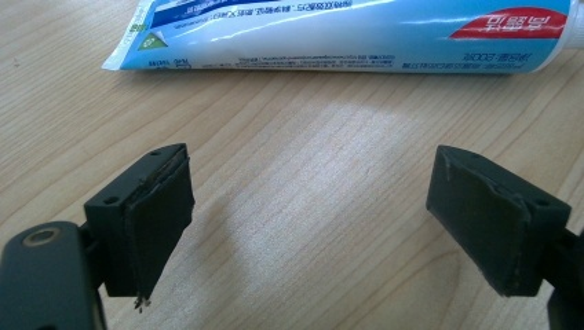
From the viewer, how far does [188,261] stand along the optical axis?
0.109 m

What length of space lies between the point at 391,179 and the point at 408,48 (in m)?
0.053

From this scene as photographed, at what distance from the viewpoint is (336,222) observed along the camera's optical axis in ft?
0.370

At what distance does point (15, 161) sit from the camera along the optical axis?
5.12 inches

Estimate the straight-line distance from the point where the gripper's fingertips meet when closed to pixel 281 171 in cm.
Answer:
1.8

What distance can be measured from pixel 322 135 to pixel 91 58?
0.419ft

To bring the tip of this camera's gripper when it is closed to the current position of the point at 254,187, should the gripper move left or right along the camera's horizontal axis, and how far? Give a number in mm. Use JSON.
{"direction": "left", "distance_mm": 25}

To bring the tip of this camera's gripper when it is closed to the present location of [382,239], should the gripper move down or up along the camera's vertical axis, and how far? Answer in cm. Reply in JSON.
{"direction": "down", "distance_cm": 2.5}

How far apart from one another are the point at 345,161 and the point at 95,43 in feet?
0.480

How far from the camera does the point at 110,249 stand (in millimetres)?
67

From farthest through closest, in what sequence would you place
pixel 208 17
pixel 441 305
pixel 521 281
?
pixel 208 17, pixel 441 305, pixel 521 281

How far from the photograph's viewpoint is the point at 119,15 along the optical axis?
167 millimetres

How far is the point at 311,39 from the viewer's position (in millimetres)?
122

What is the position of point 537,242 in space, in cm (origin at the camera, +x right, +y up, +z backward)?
(5.2, -1.7, -6.3)

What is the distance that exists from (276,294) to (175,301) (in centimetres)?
3.5

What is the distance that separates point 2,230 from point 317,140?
13.1 centimetres

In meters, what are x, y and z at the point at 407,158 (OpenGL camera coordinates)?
(0.047, 0.003, -0.122)

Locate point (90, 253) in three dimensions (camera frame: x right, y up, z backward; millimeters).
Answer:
(-44, -19, -64)

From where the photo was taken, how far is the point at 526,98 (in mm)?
132

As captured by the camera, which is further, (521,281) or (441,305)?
(441,305)

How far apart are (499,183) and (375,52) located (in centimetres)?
7.4

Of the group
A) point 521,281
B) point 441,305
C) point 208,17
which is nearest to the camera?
point 521,281

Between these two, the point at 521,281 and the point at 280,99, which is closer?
the point at 521,281

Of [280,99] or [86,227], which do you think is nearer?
[86,227]

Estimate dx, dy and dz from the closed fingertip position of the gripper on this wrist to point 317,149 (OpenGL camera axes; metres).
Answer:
(0.001, 0.009, -0.014)

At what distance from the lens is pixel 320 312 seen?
3.95 inches

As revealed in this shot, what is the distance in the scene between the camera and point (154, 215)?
76mm
